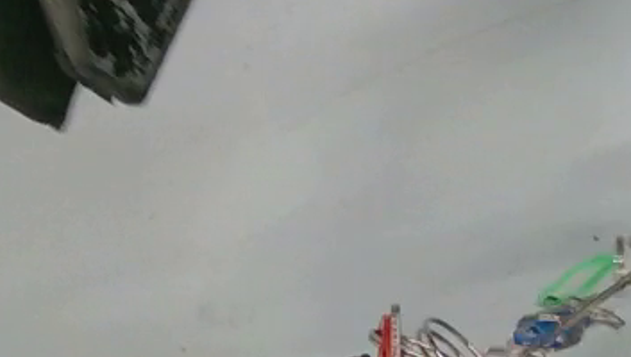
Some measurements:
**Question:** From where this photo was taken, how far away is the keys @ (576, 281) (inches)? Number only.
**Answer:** 16

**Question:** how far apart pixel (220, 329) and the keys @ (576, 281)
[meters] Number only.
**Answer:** 0.27

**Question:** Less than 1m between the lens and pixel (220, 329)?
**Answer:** Yes

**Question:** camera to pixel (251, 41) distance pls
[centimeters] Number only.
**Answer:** 56

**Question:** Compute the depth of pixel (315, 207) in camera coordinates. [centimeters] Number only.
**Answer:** 52

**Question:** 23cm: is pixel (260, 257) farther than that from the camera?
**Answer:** Yes

